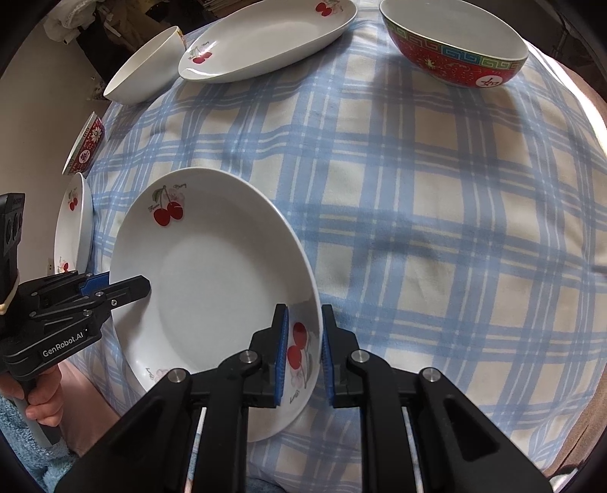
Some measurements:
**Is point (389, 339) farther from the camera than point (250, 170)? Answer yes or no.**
No.

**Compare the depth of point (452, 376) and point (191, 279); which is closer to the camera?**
The nearer one is point (452, 376).

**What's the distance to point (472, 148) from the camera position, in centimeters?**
That's 10.6 centimetres.

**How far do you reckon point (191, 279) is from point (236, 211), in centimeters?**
Estimated: 6.2 centimetres.

